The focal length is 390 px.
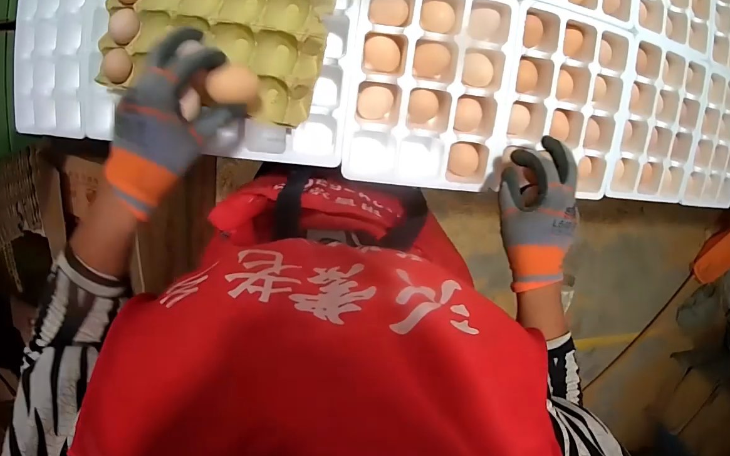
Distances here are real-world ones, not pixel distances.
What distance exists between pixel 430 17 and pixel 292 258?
12.82 inches

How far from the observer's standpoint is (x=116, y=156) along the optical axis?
259mm

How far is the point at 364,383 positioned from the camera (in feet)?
0.626

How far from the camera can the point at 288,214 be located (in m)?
0.383

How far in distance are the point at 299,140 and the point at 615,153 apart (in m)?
0.434

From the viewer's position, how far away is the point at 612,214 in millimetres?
1506

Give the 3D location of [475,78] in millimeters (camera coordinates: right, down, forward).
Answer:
(132, -177, 421)

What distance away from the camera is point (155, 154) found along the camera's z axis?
0.262 meters

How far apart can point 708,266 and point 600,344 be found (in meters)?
0.856

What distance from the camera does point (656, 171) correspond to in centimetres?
48.1

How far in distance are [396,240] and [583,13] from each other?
0.358 m

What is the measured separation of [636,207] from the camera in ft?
5.037

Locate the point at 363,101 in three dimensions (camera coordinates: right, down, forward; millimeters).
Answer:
(-2, -150, 442)

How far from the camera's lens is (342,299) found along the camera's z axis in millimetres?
256

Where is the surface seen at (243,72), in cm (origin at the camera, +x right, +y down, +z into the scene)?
(-11.1, -13.3, 30.8)

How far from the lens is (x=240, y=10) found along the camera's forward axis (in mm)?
352
